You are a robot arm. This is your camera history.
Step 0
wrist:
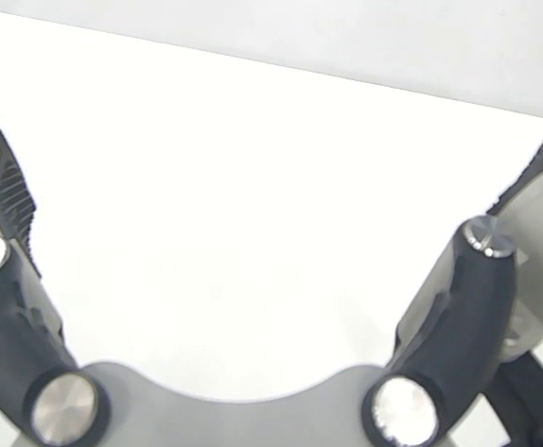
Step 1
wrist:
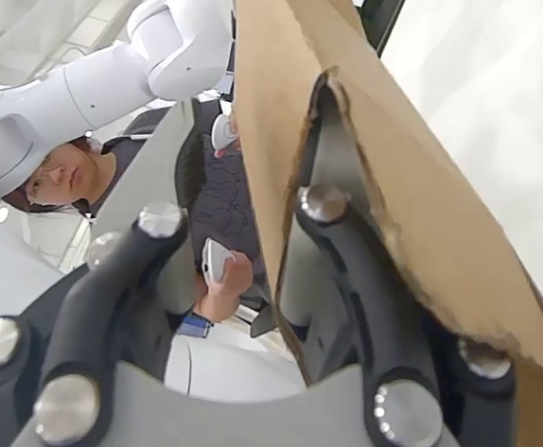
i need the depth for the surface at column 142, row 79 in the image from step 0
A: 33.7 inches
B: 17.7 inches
B
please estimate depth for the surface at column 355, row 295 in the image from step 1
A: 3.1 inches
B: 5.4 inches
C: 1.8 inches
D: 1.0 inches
A
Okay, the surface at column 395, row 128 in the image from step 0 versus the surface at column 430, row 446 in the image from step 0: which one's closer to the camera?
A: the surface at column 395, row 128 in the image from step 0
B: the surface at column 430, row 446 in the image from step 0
B
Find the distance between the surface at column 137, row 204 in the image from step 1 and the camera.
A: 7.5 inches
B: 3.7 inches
B
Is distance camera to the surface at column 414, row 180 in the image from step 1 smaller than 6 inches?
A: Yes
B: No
A
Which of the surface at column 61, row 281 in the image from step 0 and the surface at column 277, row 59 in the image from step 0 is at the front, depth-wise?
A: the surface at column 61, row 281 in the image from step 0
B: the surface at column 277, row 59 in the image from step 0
A
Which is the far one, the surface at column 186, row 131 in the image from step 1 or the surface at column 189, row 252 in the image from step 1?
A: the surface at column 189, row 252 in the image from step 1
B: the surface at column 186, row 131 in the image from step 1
B
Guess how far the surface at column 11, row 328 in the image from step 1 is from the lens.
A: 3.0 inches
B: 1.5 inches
A
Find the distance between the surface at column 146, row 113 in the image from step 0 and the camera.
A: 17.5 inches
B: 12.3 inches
A
